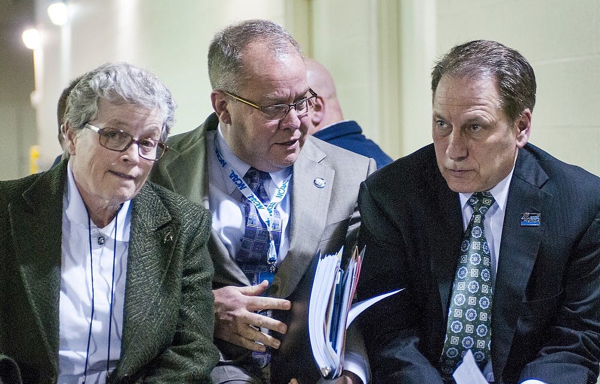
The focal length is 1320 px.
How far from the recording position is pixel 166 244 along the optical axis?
11.8 ft

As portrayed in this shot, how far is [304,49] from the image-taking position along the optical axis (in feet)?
28.7

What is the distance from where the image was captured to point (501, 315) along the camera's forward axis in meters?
3.55

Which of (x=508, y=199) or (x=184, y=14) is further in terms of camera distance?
(x=184, y=14)

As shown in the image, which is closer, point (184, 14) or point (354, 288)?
point (354, 288)

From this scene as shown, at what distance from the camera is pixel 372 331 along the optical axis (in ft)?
12.4

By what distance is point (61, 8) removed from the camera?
356 inches

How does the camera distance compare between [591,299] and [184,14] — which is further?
[184,14]

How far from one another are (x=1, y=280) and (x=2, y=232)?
0.43ft

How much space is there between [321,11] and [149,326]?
538 cm

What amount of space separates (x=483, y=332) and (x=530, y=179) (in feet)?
1.48

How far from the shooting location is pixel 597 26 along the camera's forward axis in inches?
222

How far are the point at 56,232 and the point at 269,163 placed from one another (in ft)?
3.62

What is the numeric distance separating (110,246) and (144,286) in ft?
0.53

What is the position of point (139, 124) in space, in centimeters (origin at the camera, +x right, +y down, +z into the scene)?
(-42, -17, 342)

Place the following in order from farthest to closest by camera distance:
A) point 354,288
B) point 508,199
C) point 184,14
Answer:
point 184,14 → point 508,199 → point 354,288

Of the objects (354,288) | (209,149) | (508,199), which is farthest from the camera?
(209,149)

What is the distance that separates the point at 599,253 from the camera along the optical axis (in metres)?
3.55

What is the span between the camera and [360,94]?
799 centimetres

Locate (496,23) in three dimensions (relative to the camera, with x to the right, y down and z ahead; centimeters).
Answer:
(96, -83, 645)

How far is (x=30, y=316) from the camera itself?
322cm

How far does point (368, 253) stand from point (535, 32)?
2.60 m

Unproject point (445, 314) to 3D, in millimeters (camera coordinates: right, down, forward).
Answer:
(404, 339, 3654)
